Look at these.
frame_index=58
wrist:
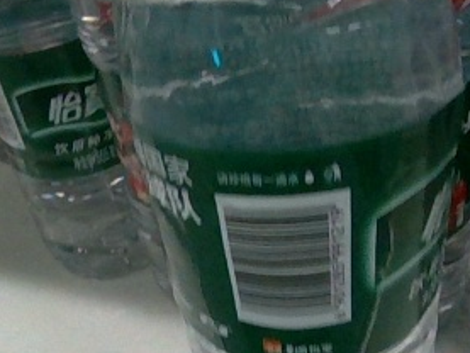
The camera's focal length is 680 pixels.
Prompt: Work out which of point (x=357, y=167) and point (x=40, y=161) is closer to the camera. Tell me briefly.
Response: The closer one is point (x=357, y=167).

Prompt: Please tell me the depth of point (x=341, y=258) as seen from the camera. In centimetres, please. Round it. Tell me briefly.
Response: Looks like 12 centimeters.

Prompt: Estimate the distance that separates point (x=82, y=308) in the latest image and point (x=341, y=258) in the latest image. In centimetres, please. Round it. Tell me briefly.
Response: Looks like 20 centimeters.

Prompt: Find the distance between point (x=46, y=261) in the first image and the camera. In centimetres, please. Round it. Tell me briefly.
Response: Somewhere near 32 centimeters.

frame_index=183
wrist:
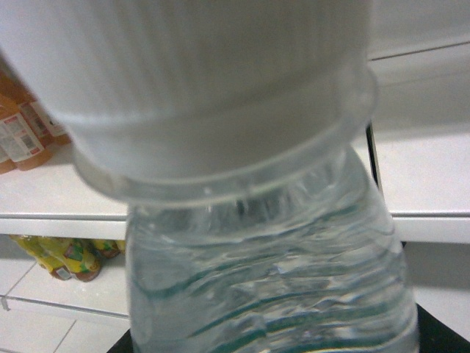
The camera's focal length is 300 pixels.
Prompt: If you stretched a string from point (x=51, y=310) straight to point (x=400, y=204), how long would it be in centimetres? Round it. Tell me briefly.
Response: roughly 77 centimeters

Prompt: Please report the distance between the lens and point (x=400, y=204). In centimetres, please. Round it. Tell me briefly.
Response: Somewhere near 28 centimeters.

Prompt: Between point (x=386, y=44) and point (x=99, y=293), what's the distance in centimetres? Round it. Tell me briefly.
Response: That's roughly 78 centimeters.

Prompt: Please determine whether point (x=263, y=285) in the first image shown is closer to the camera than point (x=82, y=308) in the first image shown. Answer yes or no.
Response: yes

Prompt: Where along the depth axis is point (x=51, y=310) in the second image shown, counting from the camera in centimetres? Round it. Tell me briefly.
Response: Depth: 69 centimeters.

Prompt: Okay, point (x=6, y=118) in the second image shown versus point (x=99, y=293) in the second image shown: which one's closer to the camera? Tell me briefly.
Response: That's point (x=6, y=118) in the second image shown.

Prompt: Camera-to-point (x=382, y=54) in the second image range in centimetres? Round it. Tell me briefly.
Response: Looks like 48 centimeters.

